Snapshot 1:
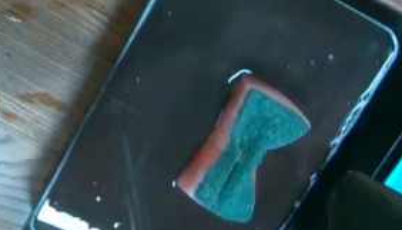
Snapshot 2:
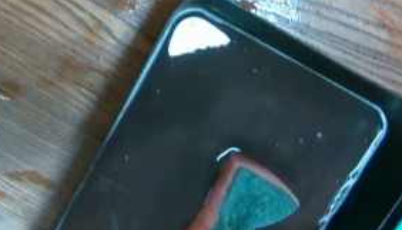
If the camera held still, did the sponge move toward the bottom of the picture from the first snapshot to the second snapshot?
yes
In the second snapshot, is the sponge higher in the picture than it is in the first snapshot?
no
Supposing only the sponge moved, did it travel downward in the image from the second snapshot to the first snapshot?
no
